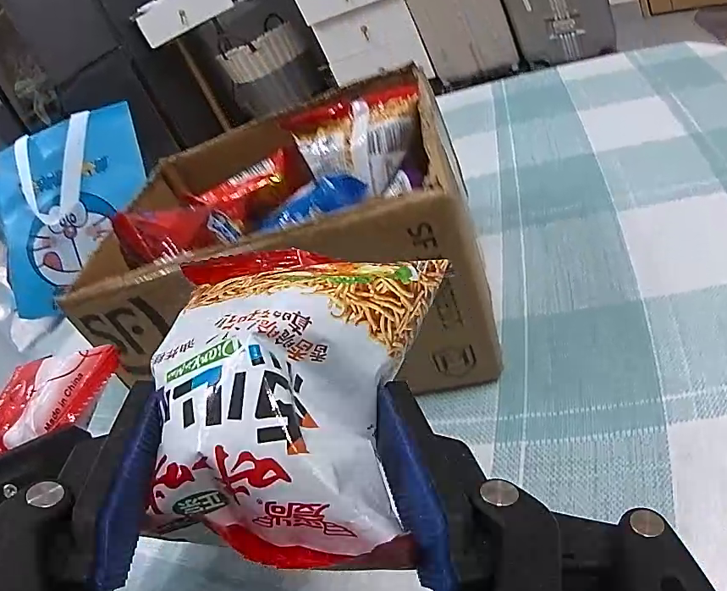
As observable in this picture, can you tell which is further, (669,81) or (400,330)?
(669,81)

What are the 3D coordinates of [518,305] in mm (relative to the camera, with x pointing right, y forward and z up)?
(82, 265, -6)

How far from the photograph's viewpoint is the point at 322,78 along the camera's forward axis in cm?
197.2

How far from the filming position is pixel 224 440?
9.3 centimetres

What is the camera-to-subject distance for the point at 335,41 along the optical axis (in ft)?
5.617

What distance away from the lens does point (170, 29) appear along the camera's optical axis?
67.74 inches

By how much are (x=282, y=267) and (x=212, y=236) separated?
0.401 ft

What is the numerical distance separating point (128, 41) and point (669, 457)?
7.517 feet

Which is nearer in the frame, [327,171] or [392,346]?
[392,346]

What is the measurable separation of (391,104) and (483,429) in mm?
178

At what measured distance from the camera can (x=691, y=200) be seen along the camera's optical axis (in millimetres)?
266

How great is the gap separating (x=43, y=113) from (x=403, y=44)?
1910 mm

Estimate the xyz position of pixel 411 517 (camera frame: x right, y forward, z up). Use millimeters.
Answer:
(10, 89, -40)

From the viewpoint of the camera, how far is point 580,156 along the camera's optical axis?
34.6 cm

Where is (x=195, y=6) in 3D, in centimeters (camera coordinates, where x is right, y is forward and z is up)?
(-58.6, 163.9, 107.5)

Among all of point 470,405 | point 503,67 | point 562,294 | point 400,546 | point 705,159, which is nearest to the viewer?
point 400,546

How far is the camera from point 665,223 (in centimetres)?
26.3

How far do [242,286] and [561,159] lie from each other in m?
0.300

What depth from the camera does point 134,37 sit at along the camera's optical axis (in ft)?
6.096

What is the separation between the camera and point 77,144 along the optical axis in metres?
0.557

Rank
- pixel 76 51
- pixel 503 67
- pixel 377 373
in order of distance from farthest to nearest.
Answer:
pixel 76 51, pixel 503 67, pixel 377 373

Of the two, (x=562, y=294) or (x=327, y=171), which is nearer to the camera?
(x=562, y=294)

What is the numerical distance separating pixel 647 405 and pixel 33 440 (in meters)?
0.236
